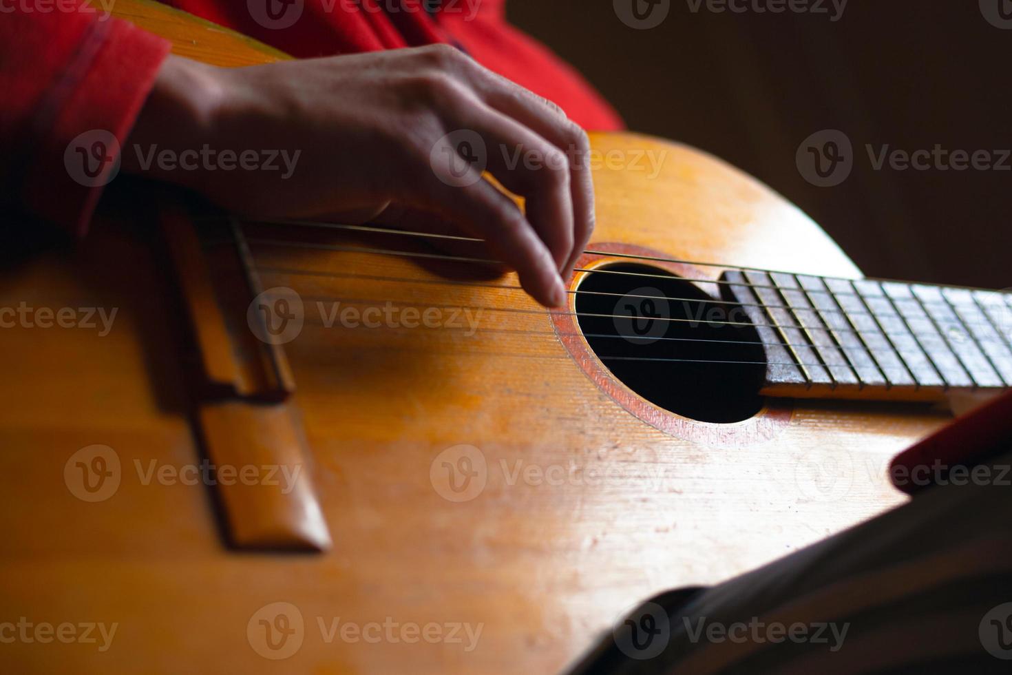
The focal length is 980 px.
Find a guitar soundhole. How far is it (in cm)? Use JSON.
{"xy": [673, 342], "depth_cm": 41.0}
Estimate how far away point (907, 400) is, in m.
0.398
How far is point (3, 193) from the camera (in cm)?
27.9
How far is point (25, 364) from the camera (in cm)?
26.7
